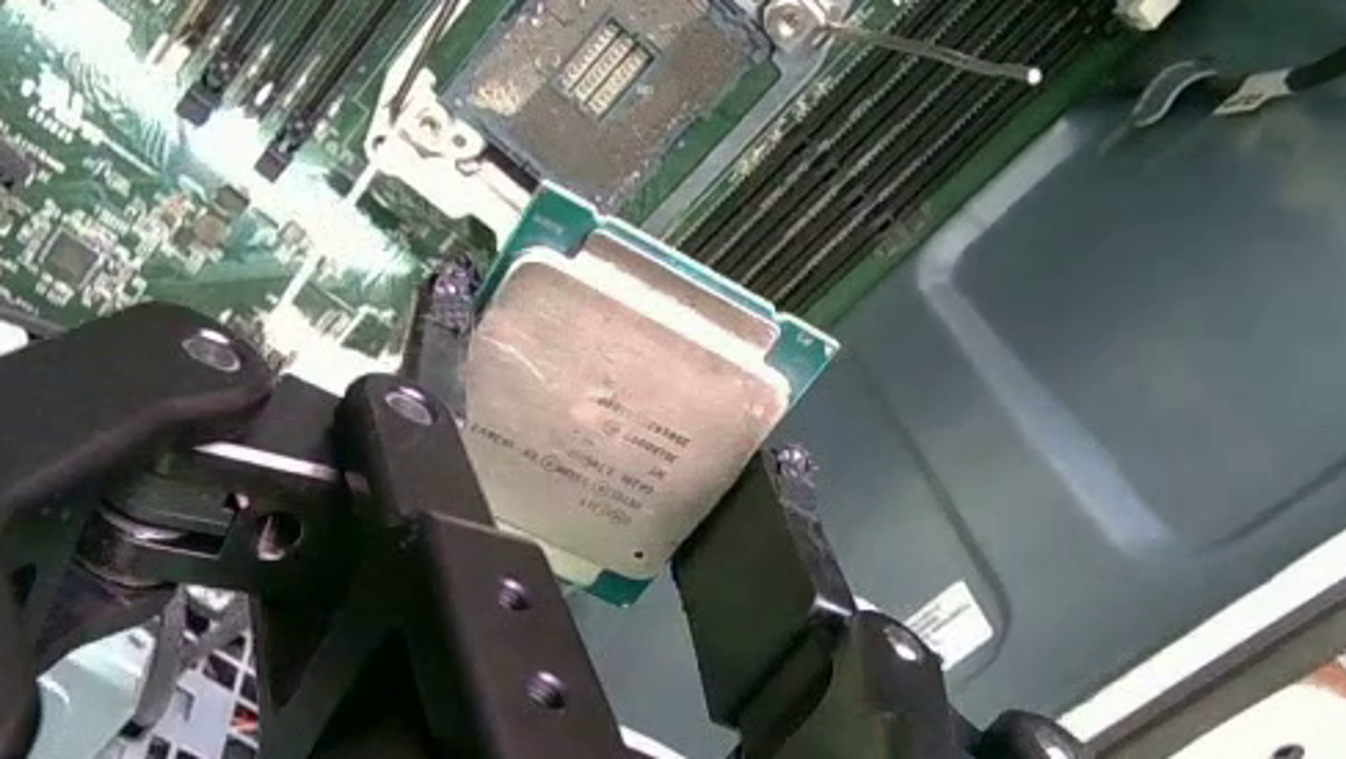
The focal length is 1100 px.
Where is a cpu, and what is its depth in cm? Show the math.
Position in the image: (619, 404)
Endpoints: (472, 330), (736, 480)
Size in the image = √((736 - 472)² + (480 - 330)²) = 304 px
Real size ≈ 4.3 cm
Distance = focal length · real size / size in the image = 1100 · 4.3 / 304 = 15.6 cm
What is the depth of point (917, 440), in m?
0.240
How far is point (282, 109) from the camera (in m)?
0.252
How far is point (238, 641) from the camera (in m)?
0.349
